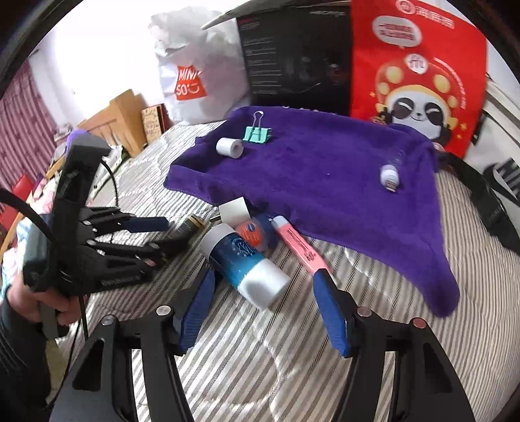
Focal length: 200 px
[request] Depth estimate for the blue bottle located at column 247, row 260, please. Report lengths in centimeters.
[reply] It's about 14.7cm away.
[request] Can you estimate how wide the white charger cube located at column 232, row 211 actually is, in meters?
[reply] About 0.028m across.
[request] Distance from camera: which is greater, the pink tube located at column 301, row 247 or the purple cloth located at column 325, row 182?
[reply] Looks like the purple cloth.
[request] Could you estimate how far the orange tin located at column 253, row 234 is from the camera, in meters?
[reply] Somewhere near 0.185m.
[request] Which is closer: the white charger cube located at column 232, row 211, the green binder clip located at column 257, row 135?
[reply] The white charger cube is nearer.
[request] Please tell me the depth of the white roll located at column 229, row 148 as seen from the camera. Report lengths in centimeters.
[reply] It's about 27.1cm away.
